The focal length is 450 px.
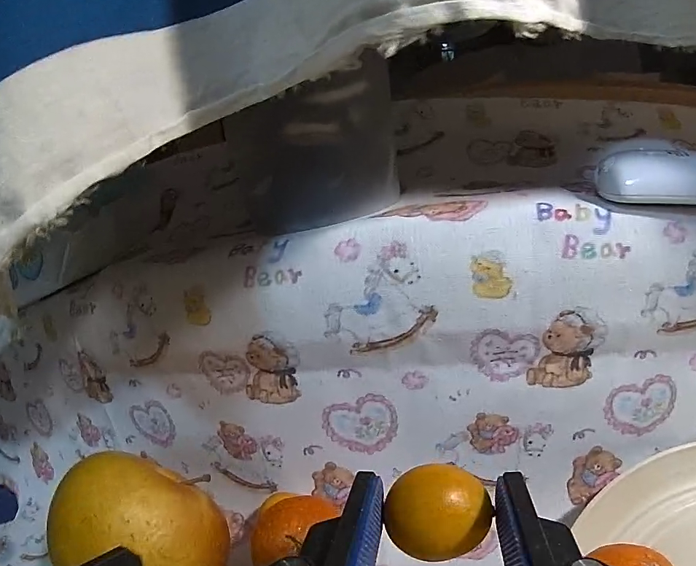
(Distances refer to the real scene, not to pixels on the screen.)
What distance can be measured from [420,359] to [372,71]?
0.442 ft

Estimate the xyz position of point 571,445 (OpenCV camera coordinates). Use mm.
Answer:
(103, 74, 179)

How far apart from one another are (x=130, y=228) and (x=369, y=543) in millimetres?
274

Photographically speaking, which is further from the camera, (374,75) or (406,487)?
(374,75)

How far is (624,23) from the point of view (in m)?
0.160

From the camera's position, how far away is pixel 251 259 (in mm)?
194

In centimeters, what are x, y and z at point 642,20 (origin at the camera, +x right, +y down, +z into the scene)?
(13.2, -14.0, 15.9)

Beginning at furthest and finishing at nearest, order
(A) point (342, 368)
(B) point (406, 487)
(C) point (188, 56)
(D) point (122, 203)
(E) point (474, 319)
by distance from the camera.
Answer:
1. (D) point (122, 203)
2. (A) point (342, 368)
3. (E) point (474, 319)
4. (C) point (188, 56)
5. (B) point (406, 487)

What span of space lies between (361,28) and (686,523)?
226 millimetres

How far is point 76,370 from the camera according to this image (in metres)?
0.248

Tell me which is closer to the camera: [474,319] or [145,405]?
[474,319]

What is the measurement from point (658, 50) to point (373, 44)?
17.45 inches

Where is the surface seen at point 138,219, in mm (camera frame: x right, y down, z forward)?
(-151, -51, 296)

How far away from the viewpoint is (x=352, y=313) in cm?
18.4

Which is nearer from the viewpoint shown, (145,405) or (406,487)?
(406,487)

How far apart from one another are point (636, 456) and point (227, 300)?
0.209 m

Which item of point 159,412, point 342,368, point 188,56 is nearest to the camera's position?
point 188,56

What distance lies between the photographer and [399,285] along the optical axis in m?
0.176

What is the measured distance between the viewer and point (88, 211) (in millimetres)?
238

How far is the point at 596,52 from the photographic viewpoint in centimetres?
37.8

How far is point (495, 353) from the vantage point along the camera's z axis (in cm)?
17.6

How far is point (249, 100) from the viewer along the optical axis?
152 mm

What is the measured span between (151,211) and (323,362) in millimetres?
202
